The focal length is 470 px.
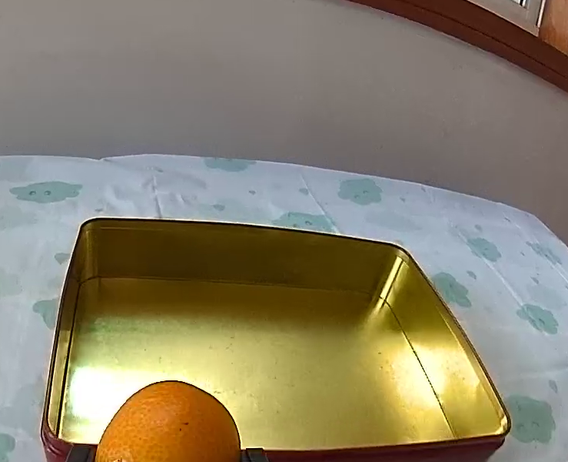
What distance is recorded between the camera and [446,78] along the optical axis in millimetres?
715

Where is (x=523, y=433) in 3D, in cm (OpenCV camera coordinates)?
(18.2, 13.0, 29.0)

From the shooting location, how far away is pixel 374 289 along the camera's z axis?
0.37 metres

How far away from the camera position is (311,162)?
72.2 cm

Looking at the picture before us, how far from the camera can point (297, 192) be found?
51.6cm

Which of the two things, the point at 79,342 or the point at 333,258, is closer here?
the point at 79,342

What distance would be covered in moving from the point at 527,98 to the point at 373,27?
343mm

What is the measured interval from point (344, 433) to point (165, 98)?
500 mm

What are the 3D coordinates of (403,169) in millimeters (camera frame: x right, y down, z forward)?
(202, -108, 773)

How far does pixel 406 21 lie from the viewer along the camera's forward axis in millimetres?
651

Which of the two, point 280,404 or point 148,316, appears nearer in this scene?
point 280,404

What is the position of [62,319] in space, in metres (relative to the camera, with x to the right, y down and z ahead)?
(-0.107, 0.041, 0.208)

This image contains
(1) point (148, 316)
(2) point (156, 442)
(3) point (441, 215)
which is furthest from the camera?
(3) point (441, 215)

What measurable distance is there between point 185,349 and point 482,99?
0.70 metres

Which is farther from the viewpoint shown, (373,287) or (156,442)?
(373,287)

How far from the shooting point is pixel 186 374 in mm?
259

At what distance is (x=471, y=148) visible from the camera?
0.79m

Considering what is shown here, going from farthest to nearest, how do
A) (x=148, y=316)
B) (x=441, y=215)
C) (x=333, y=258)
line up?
1. (x=441, y=215)
2. (x=333, y=258)
3. (x=148, y=316)

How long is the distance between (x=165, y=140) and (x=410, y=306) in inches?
17.01

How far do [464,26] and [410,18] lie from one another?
0.334 ft

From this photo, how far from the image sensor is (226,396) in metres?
0.25

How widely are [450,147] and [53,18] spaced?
63.3 cm

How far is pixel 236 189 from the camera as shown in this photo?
1.607 feet
